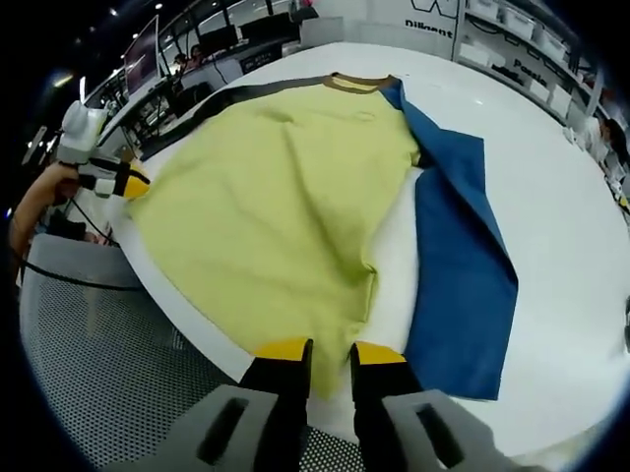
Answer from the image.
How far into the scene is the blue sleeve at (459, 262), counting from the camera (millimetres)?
135 millimeters
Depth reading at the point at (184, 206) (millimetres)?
191 millimeters
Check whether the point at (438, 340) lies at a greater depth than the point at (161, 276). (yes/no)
no
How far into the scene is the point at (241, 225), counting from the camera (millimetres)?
168 millimeters
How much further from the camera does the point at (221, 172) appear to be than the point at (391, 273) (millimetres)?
67 millimeters
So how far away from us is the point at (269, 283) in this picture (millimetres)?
143 millimeters
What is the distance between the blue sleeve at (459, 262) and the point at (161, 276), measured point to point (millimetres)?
263 millimeters
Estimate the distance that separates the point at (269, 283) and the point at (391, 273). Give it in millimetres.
86 millimeters
